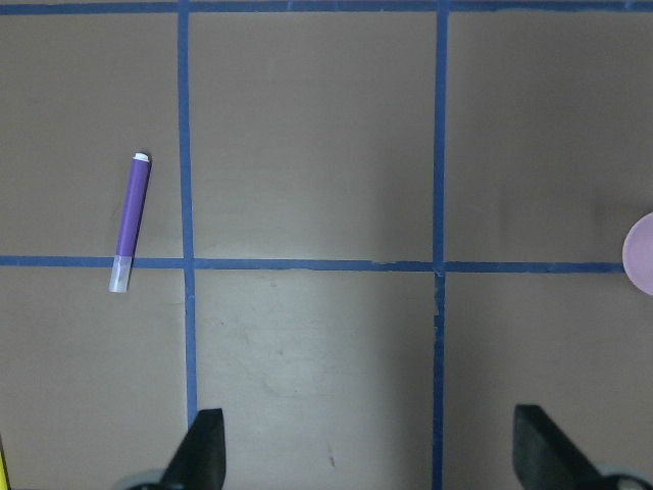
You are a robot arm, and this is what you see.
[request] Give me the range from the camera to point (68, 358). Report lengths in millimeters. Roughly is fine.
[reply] ~418 millimetres
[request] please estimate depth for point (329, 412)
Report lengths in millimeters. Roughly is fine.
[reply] ~409 millimetres
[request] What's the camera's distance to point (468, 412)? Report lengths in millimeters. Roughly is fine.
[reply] ~403 millimetres
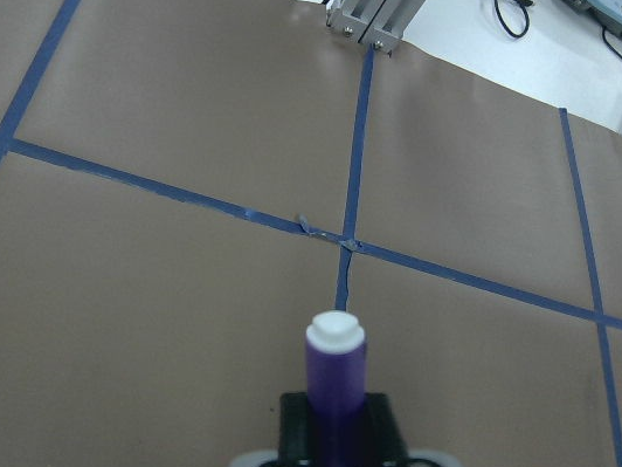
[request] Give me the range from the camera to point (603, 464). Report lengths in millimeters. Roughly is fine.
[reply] ~415 millimetres
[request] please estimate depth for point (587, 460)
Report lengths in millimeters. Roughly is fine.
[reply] ~410 millimetres
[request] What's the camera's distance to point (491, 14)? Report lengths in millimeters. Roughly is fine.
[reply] ~765 millimetres
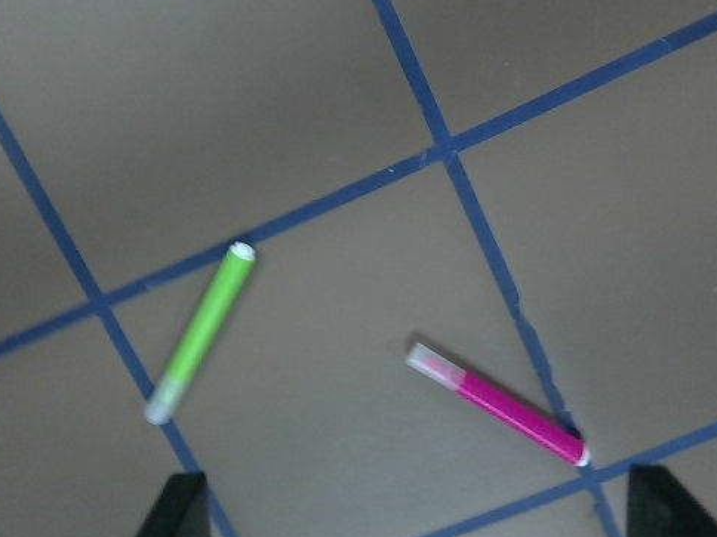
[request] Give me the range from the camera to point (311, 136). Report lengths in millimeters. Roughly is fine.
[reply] ~408 millimetres
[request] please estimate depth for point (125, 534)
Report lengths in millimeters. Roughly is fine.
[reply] ~486 millimetres
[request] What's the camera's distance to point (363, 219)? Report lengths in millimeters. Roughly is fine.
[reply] ~420 millimetres
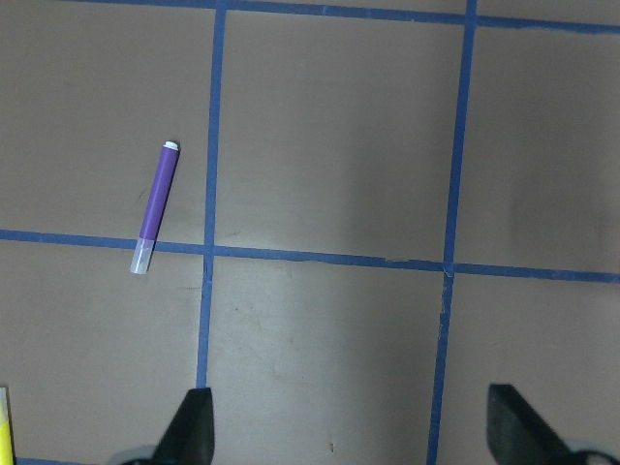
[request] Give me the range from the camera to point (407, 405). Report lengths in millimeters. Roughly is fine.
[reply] ~456 millimetres
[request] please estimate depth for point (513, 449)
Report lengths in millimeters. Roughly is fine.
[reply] ~126 millimetres
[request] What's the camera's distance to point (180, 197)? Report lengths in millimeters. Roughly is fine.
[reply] ~445 millimetres
